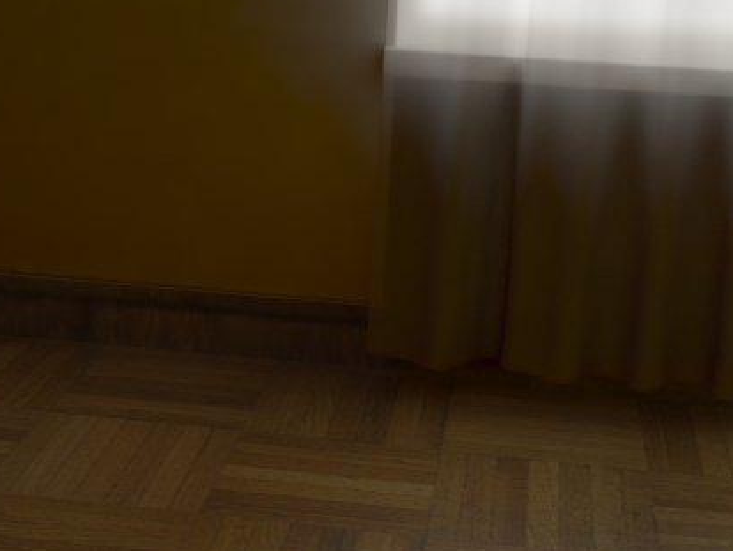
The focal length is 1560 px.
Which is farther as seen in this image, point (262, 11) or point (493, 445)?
point (262, 11)

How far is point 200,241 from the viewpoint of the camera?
7.67 ft

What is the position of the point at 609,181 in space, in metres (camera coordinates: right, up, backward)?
(0.33, 0.13, -2.17)

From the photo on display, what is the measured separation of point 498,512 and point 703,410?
0.50 m

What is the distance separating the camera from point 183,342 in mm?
2377

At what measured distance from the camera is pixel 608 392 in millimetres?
2309

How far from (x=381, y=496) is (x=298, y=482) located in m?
0.10

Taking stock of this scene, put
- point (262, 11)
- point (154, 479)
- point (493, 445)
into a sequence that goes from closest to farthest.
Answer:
1. point (154, 479)
2. point (493, 445)
3. point (262, 11)

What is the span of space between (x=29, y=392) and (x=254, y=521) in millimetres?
499

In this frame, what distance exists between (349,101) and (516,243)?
31 centimetres

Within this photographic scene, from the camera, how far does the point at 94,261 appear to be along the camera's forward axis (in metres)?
2.36

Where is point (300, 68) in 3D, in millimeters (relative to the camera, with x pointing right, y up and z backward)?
(-96, 299, -2251)

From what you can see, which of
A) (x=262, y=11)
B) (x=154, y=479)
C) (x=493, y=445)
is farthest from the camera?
(x=262, y=11)

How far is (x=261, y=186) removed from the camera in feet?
7.56

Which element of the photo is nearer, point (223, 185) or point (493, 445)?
point (493, 445)

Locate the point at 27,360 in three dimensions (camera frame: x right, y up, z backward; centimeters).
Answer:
(-49, -12, -230)

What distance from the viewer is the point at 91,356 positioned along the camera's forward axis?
7.65 feet

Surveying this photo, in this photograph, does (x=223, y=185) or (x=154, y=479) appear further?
(x=223, y=185)

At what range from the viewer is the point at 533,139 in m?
2.15

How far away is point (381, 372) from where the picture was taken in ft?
7.66

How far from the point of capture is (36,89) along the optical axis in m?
2.31

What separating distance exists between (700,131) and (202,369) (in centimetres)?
78

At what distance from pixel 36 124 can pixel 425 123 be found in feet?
1.96
